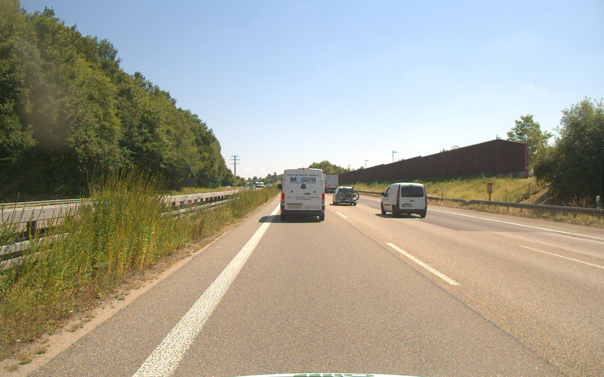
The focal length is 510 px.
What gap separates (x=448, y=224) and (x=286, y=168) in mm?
7262

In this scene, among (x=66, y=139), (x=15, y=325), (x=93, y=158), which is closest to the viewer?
(x=15, y=325)

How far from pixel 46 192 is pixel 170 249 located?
50596 mm

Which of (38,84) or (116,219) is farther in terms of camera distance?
(38,84)

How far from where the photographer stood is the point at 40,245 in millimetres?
6619

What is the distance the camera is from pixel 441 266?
1015 centimetres

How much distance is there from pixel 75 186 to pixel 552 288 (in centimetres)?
6114

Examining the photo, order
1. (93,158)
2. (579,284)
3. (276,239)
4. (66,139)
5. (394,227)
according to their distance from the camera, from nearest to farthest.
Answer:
(579,284) < (276,239) < (394,227) < (66,139) < (93,158)

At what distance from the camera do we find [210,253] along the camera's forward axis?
38.5 feet

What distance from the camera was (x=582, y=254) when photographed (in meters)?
12.2

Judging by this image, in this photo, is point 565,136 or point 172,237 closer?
point 172,237

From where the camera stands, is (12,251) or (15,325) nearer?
(15,325)

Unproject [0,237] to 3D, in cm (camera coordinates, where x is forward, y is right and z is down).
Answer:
(652, -393, 64)

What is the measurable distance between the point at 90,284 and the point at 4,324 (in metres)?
1.89

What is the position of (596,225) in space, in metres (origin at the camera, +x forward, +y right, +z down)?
(22.41, 12.76, 1.68)

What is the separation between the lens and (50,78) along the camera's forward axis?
147 feet

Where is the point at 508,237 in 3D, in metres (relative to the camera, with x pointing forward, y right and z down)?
(16.55, 6.55, 1.60)

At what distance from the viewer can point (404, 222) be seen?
22.9 meters

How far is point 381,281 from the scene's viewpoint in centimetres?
839

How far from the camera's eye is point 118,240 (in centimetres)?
851

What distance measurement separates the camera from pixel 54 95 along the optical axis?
4739cm

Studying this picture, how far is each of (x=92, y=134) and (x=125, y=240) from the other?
167 feet

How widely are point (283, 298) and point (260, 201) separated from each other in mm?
35080
